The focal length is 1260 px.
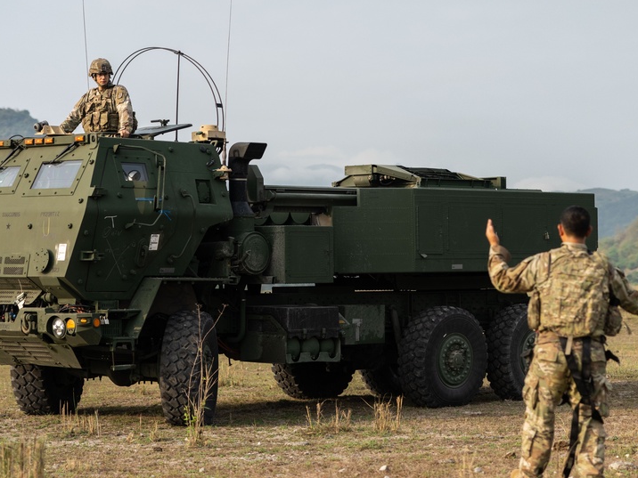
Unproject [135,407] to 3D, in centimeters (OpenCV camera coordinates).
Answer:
(-209, 192, 1431)

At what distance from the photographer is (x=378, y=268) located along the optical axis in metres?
14.0

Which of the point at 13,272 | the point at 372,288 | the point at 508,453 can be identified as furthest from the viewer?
the point at 372,288

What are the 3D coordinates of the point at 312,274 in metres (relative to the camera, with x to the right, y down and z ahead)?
(-0.07, 0.38, 13.40)

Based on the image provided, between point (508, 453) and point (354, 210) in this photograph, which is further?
point (354, 210)

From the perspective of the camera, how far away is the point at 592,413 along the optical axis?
27.0 ft

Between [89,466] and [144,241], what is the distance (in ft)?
9.63

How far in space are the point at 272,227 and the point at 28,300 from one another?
8.84 ft

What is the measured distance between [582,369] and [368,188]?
20.9ft

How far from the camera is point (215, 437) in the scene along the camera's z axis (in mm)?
11636

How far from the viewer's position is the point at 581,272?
8.21 meters

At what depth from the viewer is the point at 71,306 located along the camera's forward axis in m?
12.0

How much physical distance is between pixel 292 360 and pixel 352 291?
157 cm

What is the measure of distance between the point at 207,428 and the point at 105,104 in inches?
152

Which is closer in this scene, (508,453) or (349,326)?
(508,453)

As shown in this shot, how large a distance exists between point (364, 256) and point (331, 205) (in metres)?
0.72

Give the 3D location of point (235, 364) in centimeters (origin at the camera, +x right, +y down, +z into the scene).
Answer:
(-133, 200, 2000)

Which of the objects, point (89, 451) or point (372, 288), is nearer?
point (89, 451)

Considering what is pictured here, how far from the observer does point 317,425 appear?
11986mm

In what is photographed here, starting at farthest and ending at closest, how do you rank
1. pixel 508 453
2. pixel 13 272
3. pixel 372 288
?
pixel 372 288, pixel 13 272, pixel 508 453

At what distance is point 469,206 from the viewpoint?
14456 mm

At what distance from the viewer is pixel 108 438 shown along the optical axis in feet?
38.3

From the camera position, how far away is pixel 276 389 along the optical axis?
16519mm
